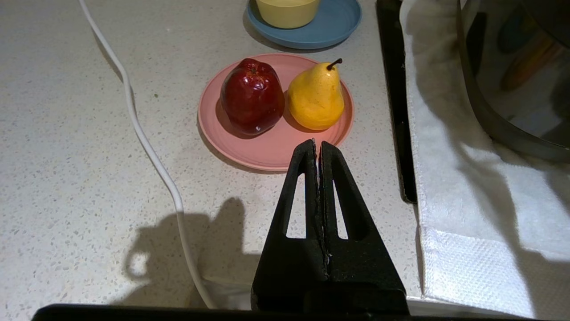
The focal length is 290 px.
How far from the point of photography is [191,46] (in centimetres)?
43.8

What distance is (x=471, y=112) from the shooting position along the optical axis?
1.243 feet

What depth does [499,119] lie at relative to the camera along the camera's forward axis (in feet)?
1.053

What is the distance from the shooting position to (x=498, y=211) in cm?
30.9

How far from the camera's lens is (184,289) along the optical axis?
0.262m

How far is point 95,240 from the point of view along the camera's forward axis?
11.17 inches

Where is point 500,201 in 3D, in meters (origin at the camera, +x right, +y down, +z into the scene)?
(0.237, 0.041, 0.316)

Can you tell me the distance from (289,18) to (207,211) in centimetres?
31.7

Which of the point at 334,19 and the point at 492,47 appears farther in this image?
the point at 334,19

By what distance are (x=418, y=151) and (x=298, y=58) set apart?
21.1cm

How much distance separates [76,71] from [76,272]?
0.947 ft

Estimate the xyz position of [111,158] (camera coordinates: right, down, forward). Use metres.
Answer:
(-0.202, -0.006, 0.333)

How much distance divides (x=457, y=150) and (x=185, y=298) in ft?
1.120

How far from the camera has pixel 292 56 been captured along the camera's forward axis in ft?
1.374

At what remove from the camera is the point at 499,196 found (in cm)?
31.9

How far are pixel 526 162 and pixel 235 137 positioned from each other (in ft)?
1.156

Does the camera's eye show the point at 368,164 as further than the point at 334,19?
No

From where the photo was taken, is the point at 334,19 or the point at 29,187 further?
the point at 334,19

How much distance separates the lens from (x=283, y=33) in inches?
17.72

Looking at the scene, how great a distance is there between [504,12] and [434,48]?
6.11 inches

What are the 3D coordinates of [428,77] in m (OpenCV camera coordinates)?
(0.202, -0.122, 0.408)
